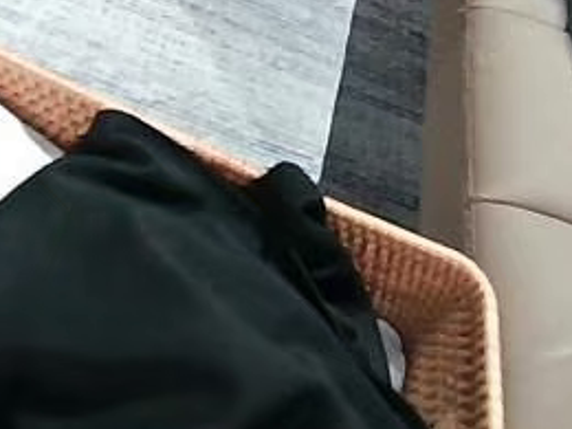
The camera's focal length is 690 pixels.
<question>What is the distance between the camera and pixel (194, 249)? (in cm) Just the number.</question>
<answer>23.8</answer>
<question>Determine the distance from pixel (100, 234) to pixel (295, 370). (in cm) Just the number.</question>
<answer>8.0</answer>
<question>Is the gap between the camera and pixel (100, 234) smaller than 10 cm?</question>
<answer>No.</answer>
